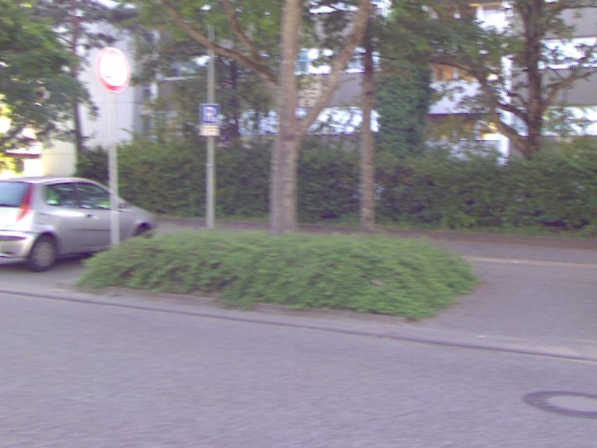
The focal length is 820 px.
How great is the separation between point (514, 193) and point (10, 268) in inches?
437

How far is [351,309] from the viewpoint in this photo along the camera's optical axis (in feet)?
30.8

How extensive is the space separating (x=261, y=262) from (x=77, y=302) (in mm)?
2298

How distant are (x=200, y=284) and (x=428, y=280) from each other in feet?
9.38

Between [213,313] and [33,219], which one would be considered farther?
[33,219]

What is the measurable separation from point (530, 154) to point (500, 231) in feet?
7.27

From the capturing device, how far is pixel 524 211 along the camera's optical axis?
1855cm

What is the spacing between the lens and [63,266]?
13.2m

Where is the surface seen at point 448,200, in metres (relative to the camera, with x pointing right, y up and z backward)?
(3.50, 0.55, -19.23)

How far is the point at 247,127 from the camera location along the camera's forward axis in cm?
2338

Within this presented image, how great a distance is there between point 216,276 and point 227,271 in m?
0.19

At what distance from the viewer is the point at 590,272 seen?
12.7 m

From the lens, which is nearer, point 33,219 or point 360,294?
point 360,294

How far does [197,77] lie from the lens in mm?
24261

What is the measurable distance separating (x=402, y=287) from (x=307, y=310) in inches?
44.9

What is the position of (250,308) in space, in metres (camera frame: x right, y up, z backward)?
(-0.58, -0.97, -9.78)

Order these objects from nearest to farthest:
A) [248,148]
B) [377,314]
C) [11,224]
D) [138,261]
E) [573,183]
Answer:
[377,314] → [138,261] → [11,224] → [573,183] → [248,148]

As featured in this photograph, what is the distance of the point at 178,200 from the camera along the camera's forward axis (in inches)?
886

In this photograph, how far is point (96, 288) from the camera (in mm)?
10987

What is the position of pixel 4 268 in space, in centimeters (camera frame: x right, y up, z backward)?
(-466, -68, -1294)

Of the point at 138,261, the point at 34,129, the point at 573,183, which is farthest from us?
the point at 34,129

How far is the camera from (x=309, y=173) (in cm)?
2080

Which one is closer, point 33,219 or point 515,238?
point 33,219
